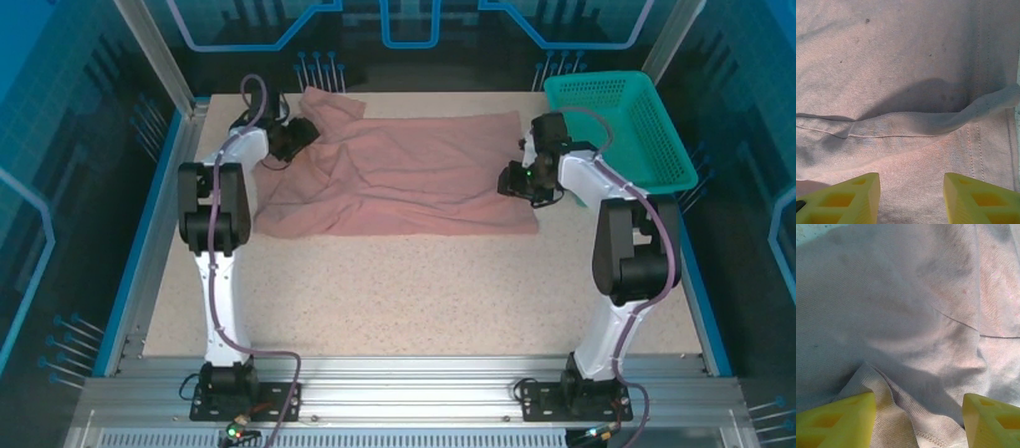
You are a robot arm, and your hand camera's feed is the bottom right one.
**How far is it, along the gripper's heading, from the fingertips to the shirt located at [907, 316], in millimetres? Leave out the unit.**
43

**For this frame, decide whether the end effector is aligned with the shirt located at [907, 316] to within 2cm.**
no

